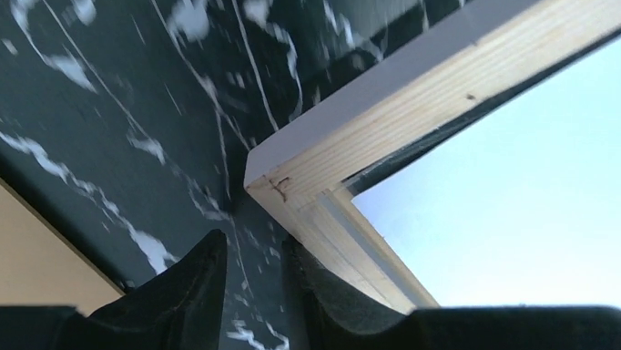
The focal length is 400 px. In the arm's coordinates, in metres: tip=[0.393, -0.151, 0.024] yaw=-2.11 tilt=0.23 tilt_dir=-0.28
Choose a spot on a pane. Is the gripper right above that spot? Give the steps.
Pane: pixel (511, 216)
Spot straight below the gripper: (253, 228)
Error right in the picture ~ 0.093 m
Error up in the picture ~ 0.014 m
Picture right, in the arm's axes = (cos(yaw), sin(yaw)) = (cos(-2.11), sin(-2.11)) = (-0.513, -0.858)
Picture up, in the arm's axes = (-sin(yaw), cos(yaw)) = (0.858, -0.513)
Move = error right * picture right + error up * picture up = 0.093 * (-0.513, -0.858) + 0.014 * (0.858, -0.513) = (-0.036, -0.087) m
Goal = tip + move = (0.393, -0.151) + (-0.036, -0.087) = (0.357, -0.238) m
Distance to move = sqrt((-0.036)**2 + (-0.087)**2) = 0.094 m
Lined up (within 0.02 m)? 0.094 >= 0.02, so no
